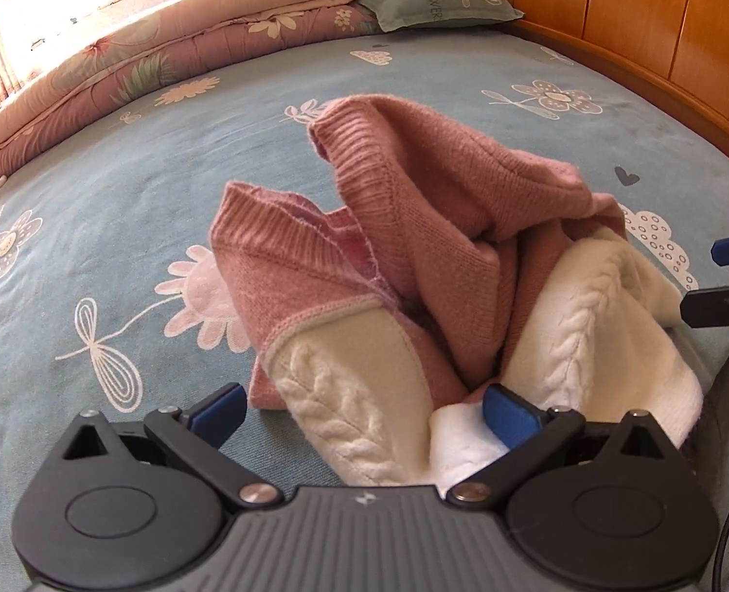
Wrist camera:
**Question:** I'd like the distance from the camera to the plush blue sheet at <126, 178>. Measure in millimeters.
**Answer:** Roughly 403mm from the viewpoint.

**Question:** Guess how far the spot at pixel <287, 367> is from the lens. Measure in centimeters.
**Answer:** 13.2cm.

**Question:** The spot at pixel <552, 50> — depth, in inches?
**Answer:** It's 28.2in away.

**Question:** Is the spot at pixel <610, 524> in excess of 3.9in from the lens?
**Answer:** no

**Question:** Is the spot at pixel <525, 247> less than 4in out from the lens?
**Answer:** no

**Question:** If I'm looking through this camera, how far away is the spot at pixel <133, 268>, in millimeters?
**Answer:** The depth is 293mm.

